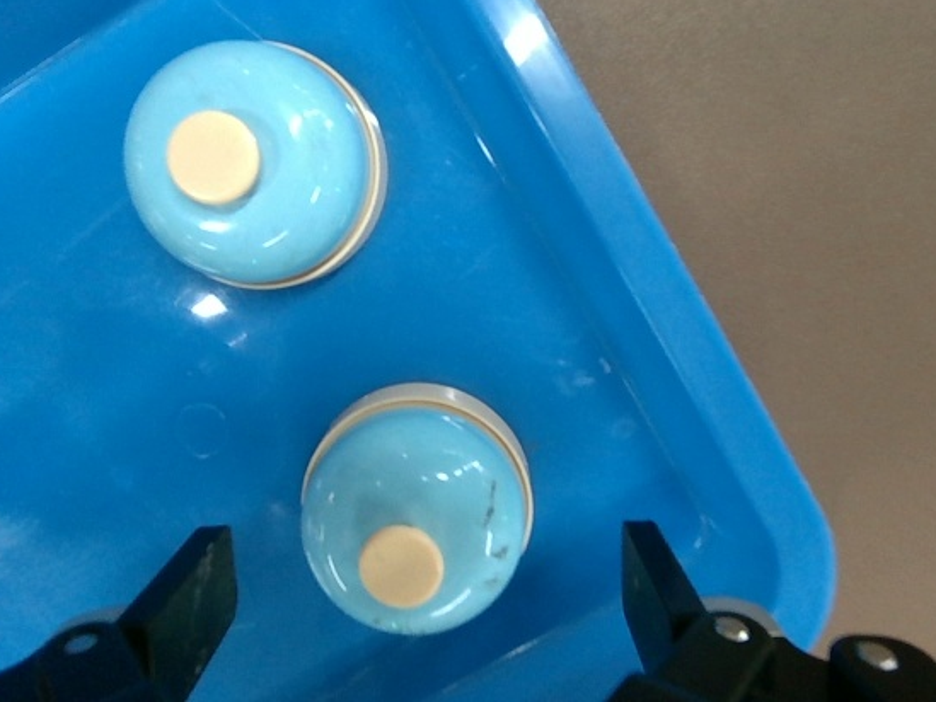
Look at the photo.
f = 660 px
Operator: Where is the blue bell at (413, 508) left-right relative to the gripper fingers, and how far? I need it in cm. Count right as positive.
Robot: -0.3
Operator: How much do I need to move up or down, in my own frame, to center the gripper on the blue bell at (413, 508)? I need it in cm. Use signs: + is up.
Robot: +0.9
